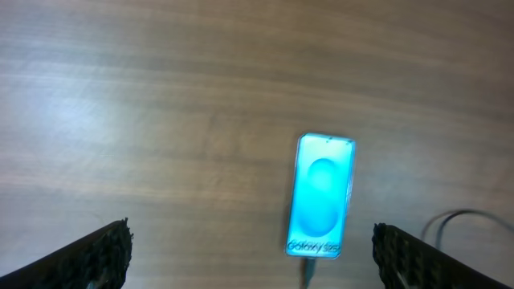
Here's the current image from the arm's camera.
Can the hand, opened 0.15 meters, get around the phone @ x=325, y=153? yes
